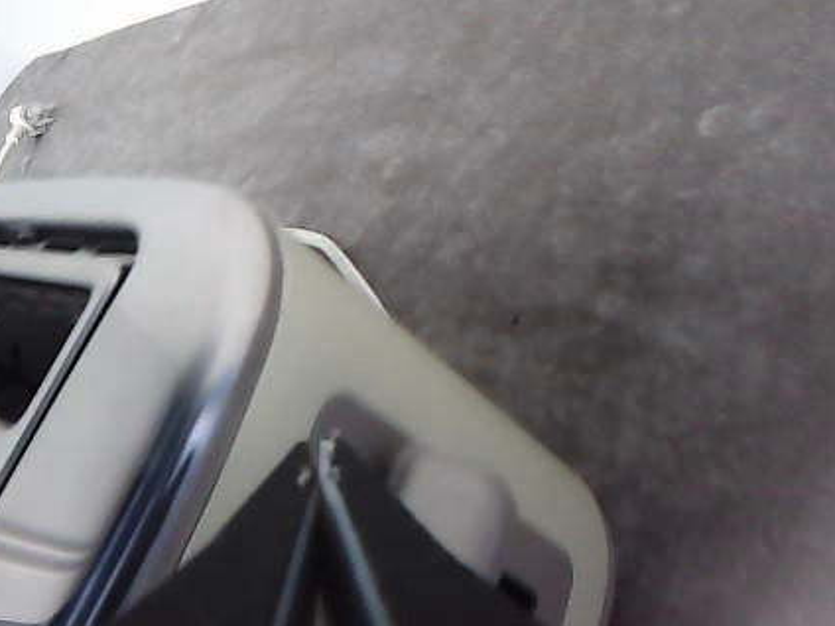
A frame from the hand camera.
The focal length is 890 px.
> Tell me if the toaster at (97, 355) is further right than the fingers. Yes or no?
No
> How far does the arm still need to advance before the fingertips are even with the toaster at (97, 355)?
6.9 cm
